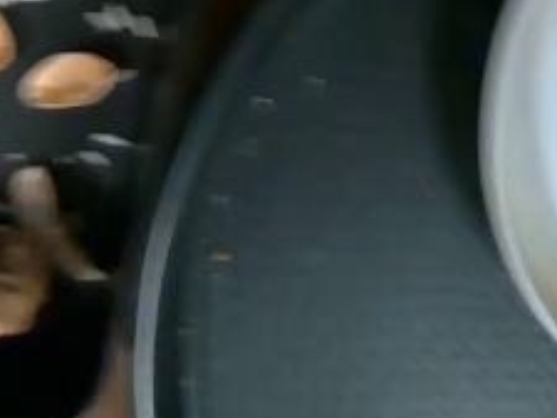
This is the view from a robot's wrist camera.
> Is the round tray at pixel 330,352 more distant from the camera than 15 centimeters? (yes/no)
Yes.
> Looking at this photo, is the surface at 491,359 farther from the camera than the surface at 543,55? (yes/no)
Yes.
> How far is the surface at 186,258 from me, looking through this camera? Roughly is fine.
23 centimeters.
> Estimate the camera's range to the surface at 129,191. Roughly is fine.
22 centimeters.
